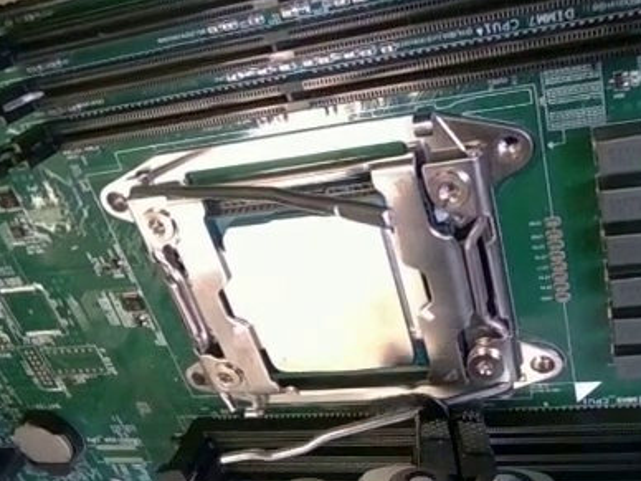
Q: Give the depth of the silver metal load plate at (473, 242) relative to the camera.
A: 137 millimeters.
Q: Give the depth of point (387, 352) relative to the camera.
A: 155 millimeters.
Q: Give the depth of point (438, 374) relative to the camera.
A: 154 millimeters.
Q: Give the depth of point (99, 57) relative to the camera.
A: 144 millimeters.
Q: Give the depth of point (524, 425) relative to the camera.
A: 161 millimeters.
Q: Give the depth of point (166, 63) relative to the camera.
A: 138 millimeters.
